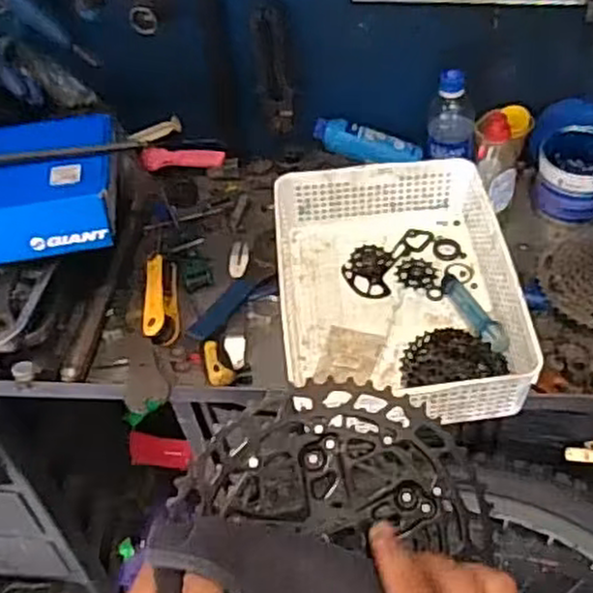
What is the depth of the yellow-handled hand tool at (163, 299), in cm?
88.6
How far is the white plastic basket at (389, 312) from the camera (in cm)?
81.5
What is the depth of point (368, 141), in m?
0.99
